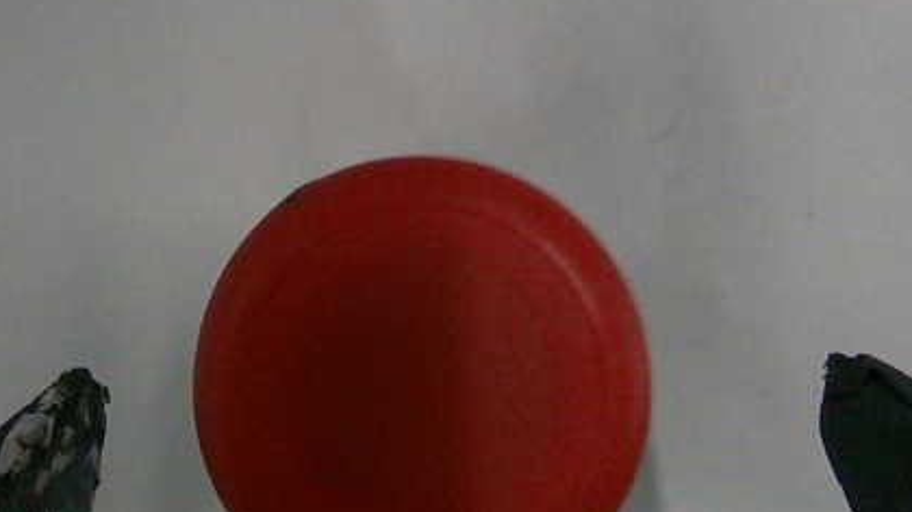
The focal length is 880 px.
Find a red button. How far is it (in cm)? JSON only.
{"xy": [424, 356], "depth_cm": 7.8}
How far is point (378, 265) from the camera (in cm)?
7.3
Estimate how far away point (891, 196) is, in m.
0.145
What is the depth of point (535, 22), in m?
0.149
